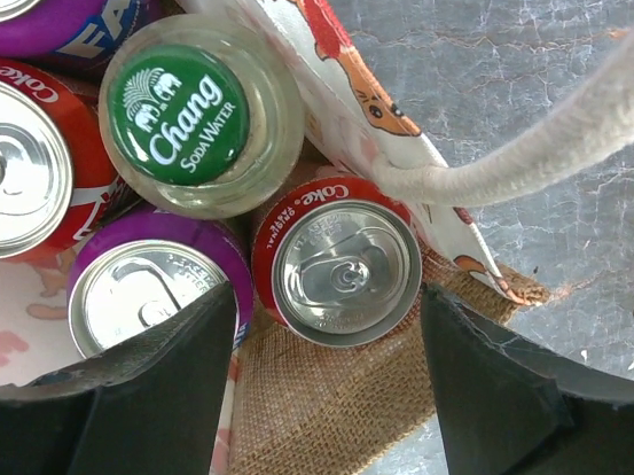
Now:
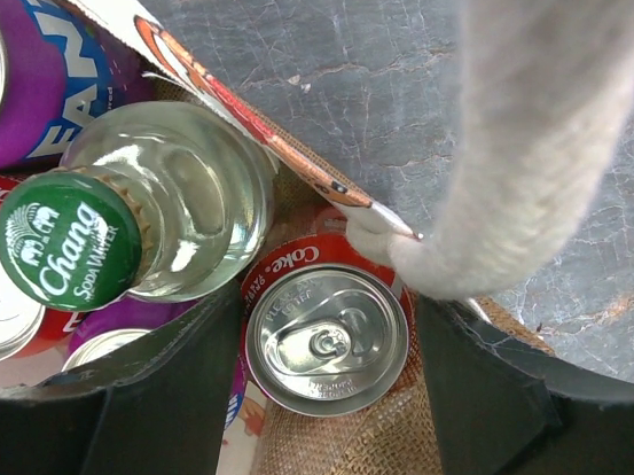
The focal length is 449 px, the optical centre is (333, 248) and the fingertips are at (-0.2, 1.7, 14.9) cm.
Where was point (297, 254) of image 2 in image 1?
[328, 190]
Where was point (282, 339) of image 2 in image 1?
[306, 269]
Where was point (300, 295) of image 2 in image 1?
[329, 228]
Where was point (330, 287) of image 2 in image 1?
[357, 222]
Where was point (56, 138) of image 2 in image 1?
[88, 38]
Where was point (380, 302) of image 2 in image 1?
[398, 243]
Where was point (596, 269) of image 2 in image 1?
[549, 255]
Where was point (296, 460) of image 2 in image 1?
[283, 400]
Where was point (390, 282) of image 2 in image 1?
[408, 223]
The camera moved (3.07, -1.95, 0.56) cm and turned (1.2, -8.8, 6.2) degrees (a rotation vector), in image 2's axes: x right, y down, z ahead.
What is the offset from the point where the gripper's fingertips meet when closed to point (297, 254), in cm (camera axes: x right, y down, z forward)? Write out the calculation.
In image 1: (328, 190)
Lens distortion: small
Without the rotation = (328, 190) rotated by (-1.2, 8.8, -6.2) degrees = (391, 196)
Parallax in x = 391 - 297 = 94 px
Pixels from centre = 391 - 333 = 58 px
Depth = (focal length × move right - pixels from centre × move ahead) / parallax = (449 × 3.07 - 58 × 0.56) / 94 = (1378.43 - 32.48) / 94 = 1345.95 / 94 = 14.3 cm
Right of the camera = (x - centre x) × depth / focal length = (297 - 333) × 14.3 / 449 = -1.1 cm
Down from the camera = (y - centre y) × depth / focal length = (254 - 248) × 14.3 / 449 = 0.2 cm
Offset = (right, down, depth) - fingertips = (-1.1, 0.2, 14.3) - (-0.2, 1.7, 14.9) = (-0.9, -1.5, -0.6) cm
Would closing now pinch that exact spot? maybe
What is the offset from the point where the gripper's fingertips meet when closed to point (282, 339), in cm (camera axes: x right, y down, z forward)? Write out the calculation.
In image 1: (306, 269)
Lens distortion: small
Without the rotation = (306, 269) rotated by (-1.2, 8.8, -6.2) degrees = (378, 278)
Parallax in x = 378 - 282 = 96 px
Pixels from centre = 378 - 333 = 45 px
Depth = (focal length × move right - pixels from centre × move ahead) / parallax = (449 × 3.07 - 45 × 0.56) / 96 = (1378.43 - 25.2) / 96 = 1353.23 / 96 = 14.1 cm
Right of the camera = (x - centre x) × depth / focal length = (282 - 333) × 14.1 / 449 = -1.6 cm
Down from the camera = (y - centre y) × depth / focal length = (339 - 248) × 14.1 / 449 = 2.9 cm
Offset = (right, down, depth) - fingertips = (-1.6, 2.9, 14.1) - (-0.2, 1.7, 14.9) = (-1.4, 1.2, -0.8) cm
Would closing now pinch that exact spot? yes
